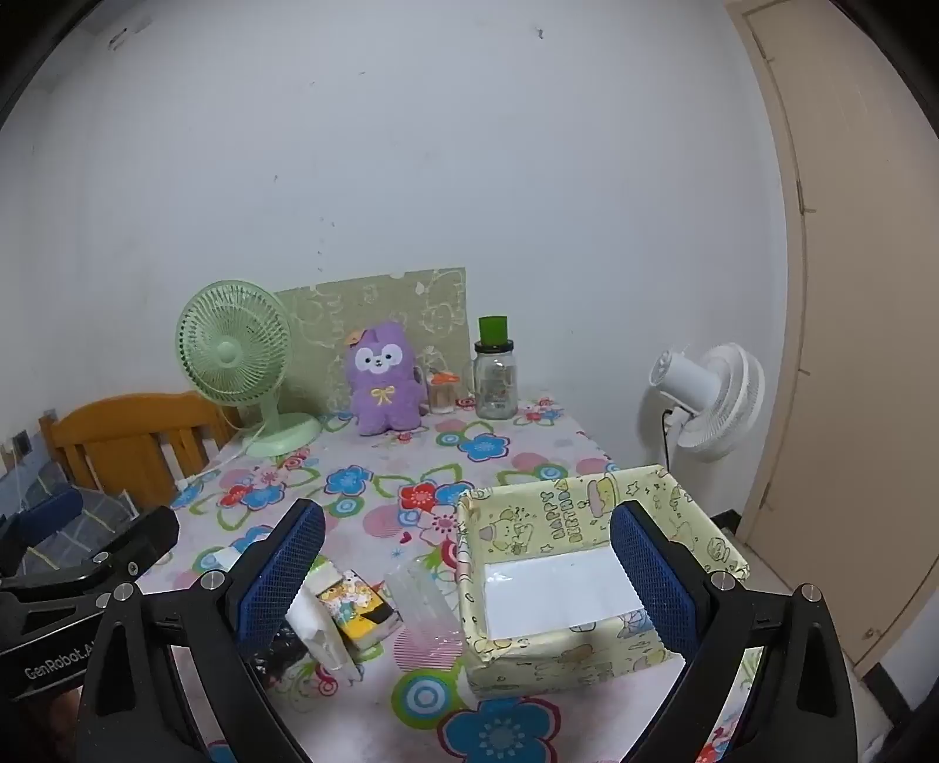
Relative to the camera, what is the 3D location of the green lid? Give three values in cm along the axes x right, y up, z forward. (4.8, 13.2, 62.9)
What is the 3D position of the green desk fan relative to the camera, given as x, y, z in cm with axes x right, y up, z forward? (-36.8, 11.5, 47.7)
Estimate the offset from the camera to the purple plush rabbit in cm, expressed along x right, y up, z forward. (-13.9, 1.2, 64.5)
